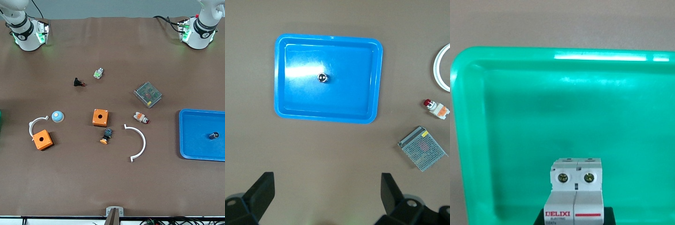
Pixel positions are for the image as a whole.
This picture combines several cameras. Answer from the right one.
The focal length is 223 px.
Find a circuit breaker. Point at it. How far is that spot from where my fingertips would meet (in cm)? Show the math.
Where the fingertips would meet: at (575, 219), depth: about 16.4 cm
Circuit breaker: at (575, 201), depth: about 13.9 cm
Forward = object depth - fingertip depth = 13.9 - 16.4 = -2.5 cm
Right of the fingertips: about 0.1 cm
Down from the fingertips: about -2.1 cm
Distance = sqrt(forward^2 + right^2 + down^2) = sqrt((-2.5)^2 + 0.1^2 + (-2.1)^2) = 3.3 cm
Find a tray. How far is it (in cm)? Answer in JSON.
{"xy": [589, 64], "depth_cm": 26.1}
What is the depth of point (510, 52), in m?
0.25
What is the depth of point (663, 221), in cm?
33.3
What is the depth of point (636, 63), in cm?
25.8
